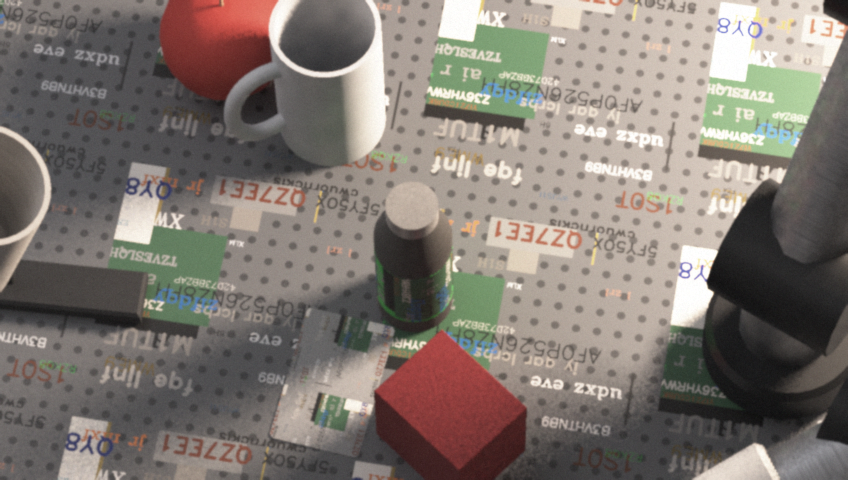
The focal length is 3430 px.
<question>Give me the width of the card, please. Answer in meters. Tell me briefly.</question>
<answer>Somewhere near 0.05m.</answer>
<question>Straight-line distance, the bottle at (413,259) to the card at (332,382)? Answer in meters. Tell me briefly.</question>
<answer>0.11m or so.</answer>
